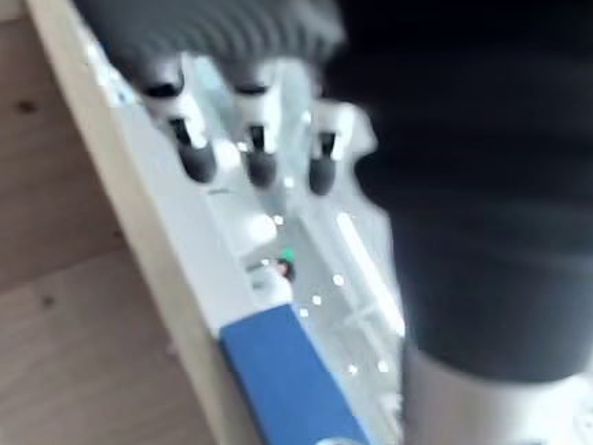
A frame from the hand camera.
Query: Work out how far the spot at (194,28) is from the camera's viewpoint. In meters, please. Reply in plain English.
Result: From the lens, the spot at (194,28) is about 0.075 meters away.
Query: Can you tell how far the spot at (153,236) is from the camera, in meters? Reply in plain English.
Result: The spot at (153,236) sits 0.177 meters from the camera.
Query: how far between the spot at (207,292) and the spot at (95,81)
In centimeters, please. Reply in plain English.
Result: The distance from the spot at (207,292) to the spot at (95,81) is 10.2 centimeters.
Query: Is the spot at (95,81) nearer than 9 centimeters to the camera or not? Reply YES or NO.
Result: NO
